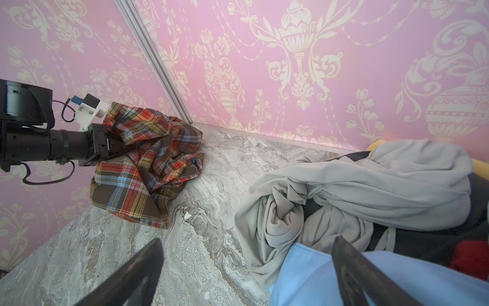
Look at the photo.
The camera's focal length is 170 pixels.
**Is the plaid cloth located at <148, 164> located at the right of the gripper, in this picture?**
no

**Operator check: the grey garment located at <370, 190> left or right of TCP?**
right

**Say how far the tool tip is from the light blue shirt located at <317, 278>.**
13.4 cm

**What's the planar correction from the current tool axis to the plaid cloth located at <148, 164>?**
left by 24.2 cm; down by 14.1 cm

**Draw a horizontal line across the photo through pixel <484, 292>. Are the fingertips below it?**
no

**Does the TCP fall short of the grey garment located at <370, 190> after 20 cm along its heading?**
no

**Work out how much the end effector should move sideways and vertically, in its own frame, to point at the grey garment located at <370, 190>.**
right by 18.1 cm; down by 7.3 cm

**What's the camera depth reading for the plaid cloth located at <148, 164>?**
43.5 cm

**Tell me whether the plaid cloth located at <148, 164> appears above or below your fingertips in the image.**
above

